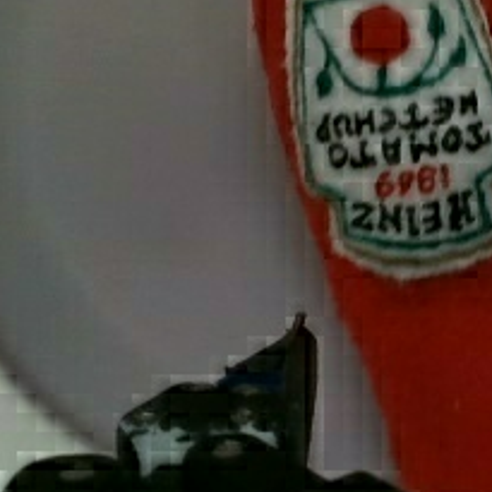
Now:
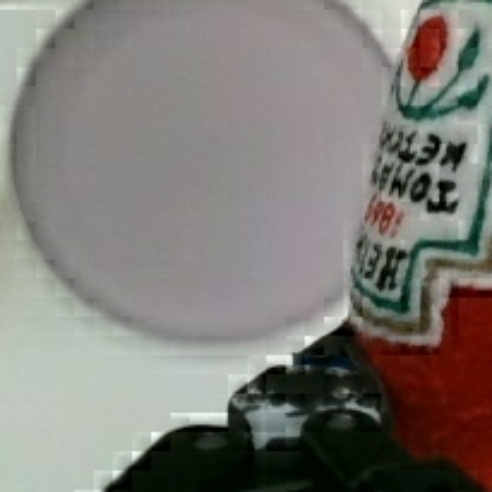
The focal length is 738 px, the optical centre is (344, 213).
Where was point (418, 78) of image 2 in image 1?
moved
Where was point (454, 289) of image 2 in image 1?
moved
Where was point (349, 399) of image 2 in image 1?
on the gripper
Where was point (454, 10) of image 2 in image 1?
moved
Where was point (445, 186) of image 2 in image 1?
moved
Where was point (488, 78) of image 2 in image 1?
moved
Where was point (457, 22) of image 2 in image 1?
moved
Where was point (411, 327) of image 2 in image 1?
moved
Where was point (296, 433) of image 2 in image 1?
on the gripper
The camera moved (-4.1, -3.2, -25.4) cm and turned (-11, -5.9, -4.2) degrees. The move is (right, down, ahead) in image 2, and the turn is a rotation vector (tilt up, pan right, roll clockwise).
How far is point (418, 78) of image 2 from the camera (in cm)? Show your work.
In image 1: it moved, so can't triangulate
Estimated depth ≈ 12.5 cm
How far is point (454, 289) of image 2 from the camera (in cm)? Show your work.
In image 1: it moved, so can't triangulate
Estimated depth ≈ 12.3 cm
